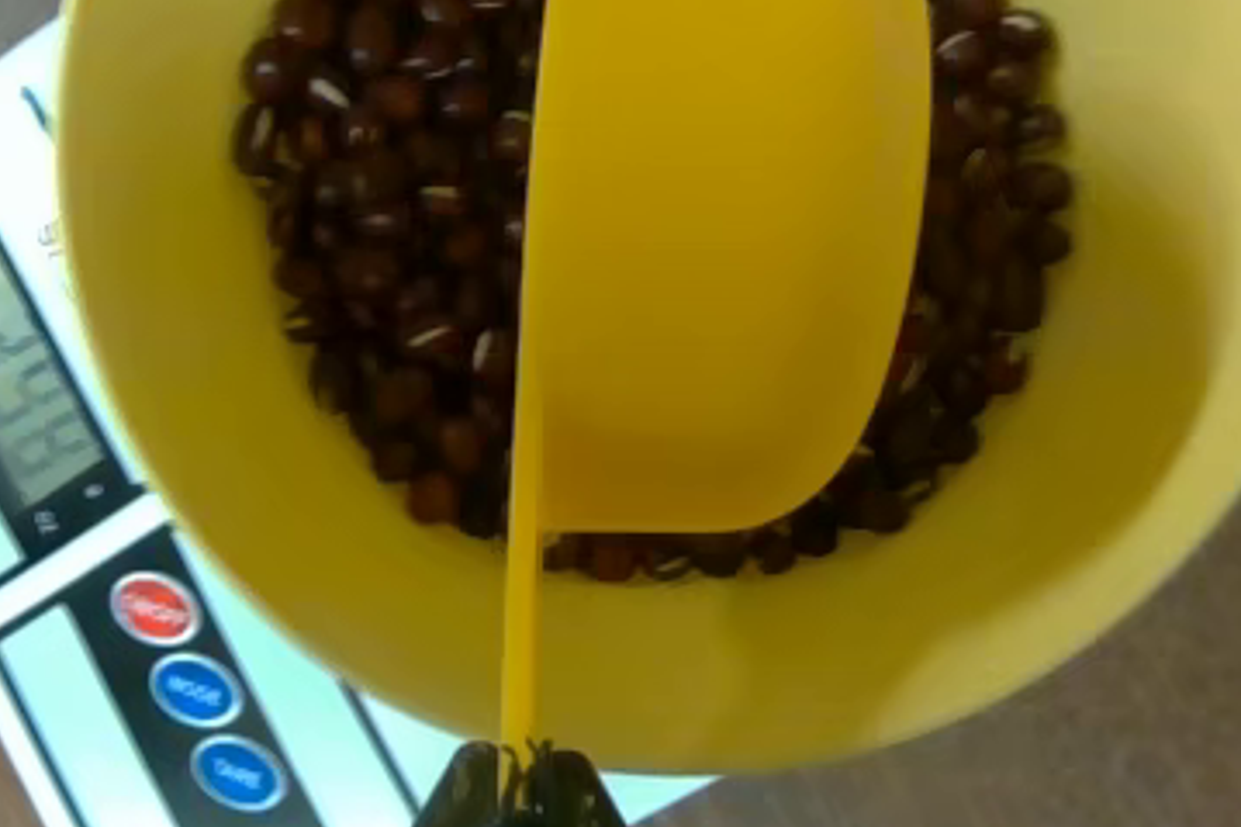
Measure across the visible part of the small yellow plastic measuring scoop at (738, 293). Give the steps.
True span: about 3.4 cm
Endpoints: (528, 275), (900, 308)
Apparent span = sqrt((900 - 528)^2 + (308 - 275)^2) = 373 px
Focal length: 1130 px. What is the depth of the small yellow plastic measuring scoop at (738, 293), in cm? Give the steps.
Depth = focal length * true span / apparent span = 1130 * 3.4 / 373 = 10.3 cm
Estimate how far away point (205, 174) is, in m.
0.133
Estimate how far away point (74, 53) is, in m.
0.116
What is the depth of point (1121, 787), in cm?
17.3
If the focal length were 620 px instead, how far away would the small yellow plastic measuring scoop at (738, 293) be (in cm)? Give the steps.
Depth = focal length * true span / apparent span = 620 * 3.4 / 373 = 5.7 cm
